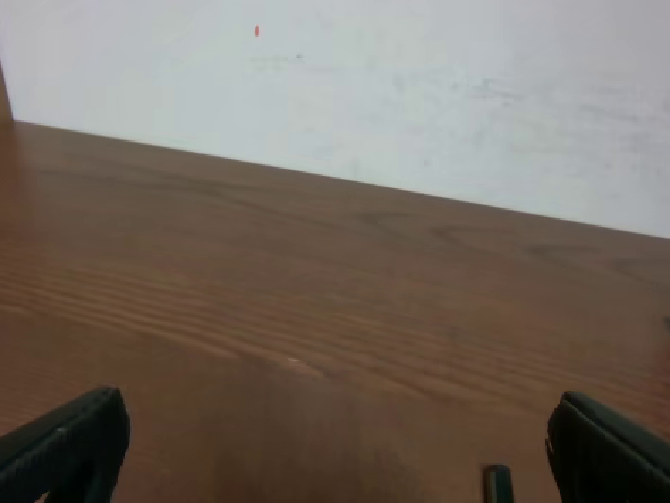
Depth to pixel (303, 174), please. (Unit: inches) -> 25.4 in.
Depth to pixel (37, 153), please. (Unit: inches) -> 23.8 in.
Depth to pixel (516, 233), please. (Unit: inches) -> 22.3 in.
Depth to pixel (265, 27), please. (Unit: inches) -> 22.3 in.
